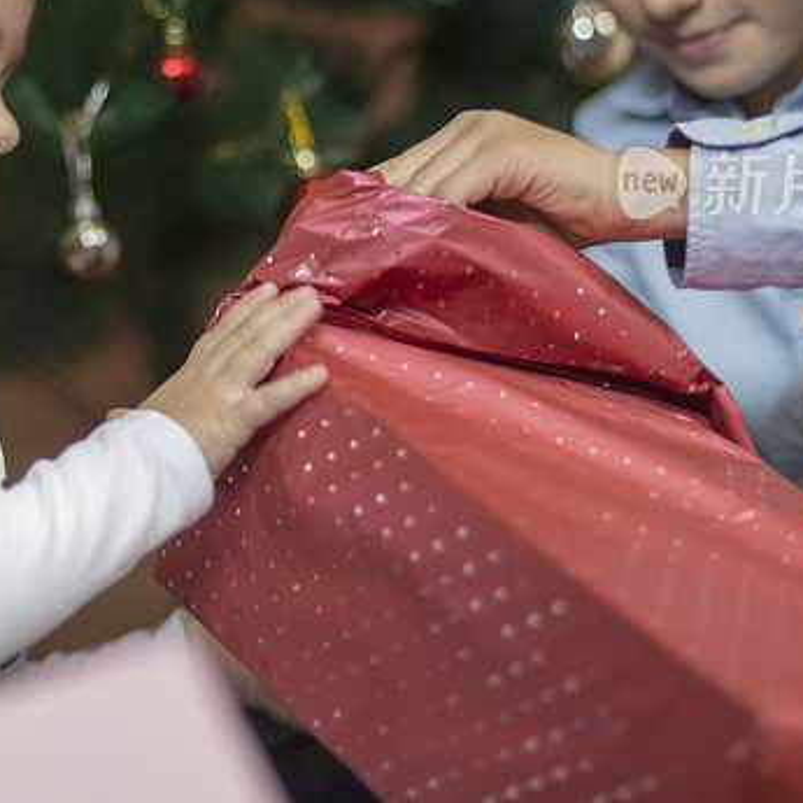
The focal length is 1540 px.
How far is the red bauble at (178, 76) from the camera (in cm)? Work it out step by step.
Opposite edges: (179, 46), (179, 98)
Physical size ≈ 4.2 cm
Size in the image = 98 - 46 = 52 px
Distance from the camera = focal length * physical size / size in the image = 1540 * 4.2 / 52 = 124.4 cm
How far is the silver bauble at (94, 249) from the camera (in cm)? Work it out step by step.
Opposite edges: (60, 249), (121, 249)
Physical size ≈ 4.8 cm
Size in the image = 121 - 60 = 61 px
Distance from the camera = focal length * physical size / size in the image = 1540 * 4.8 / 61 = 121.2 cm
